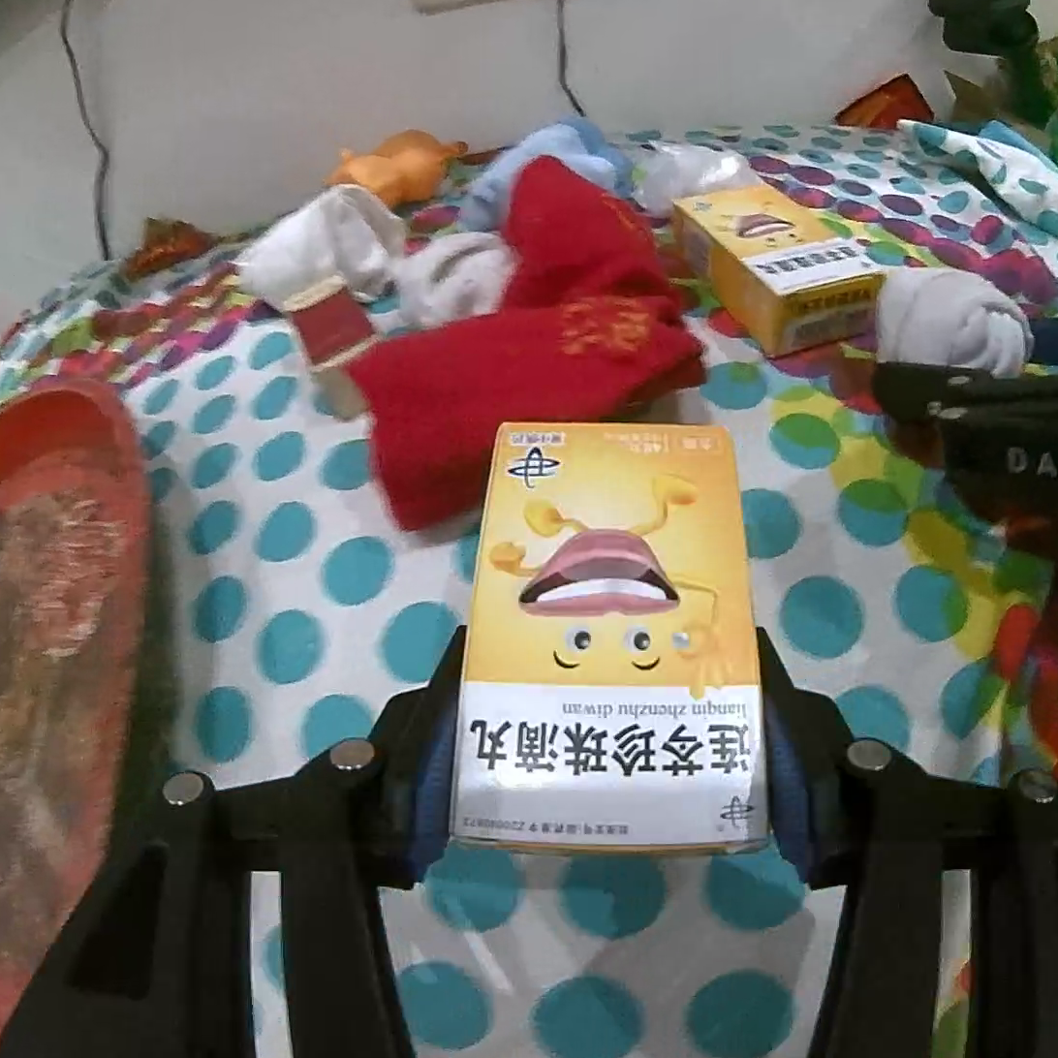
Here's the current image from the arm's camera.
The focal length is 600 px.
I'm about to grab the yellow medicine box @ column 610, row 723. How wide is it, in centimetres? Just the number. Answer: 5.1
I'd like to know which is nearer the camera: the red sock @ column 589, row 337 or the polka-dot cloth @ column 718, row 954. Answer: polka-dot cloth
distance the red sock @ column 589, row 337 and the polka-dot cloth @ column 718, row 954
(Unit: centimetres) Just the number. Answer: 15.6
